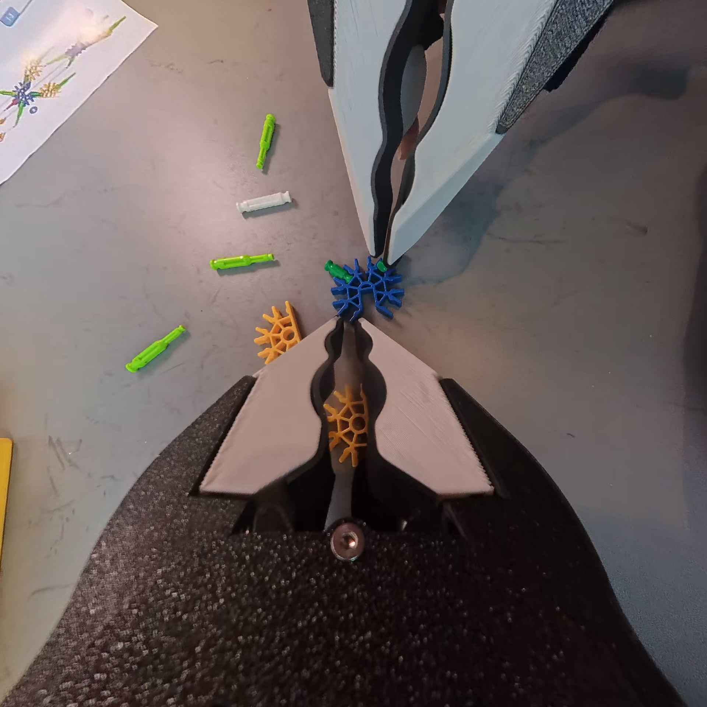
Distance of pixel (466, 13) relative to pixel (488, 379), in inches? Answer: Just about 4.9 in.
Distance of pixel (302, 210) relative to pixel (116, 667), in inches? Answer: Just about 7.4 in.
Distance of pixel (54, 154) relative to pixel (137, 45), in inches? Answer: Just about 4.3 in.
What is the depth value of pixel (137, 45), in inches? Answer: 9.1 in.
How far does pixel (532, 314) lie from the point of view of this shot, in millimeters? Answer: It's 144 mm away.
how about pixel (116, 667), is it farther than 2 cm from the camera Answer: yes
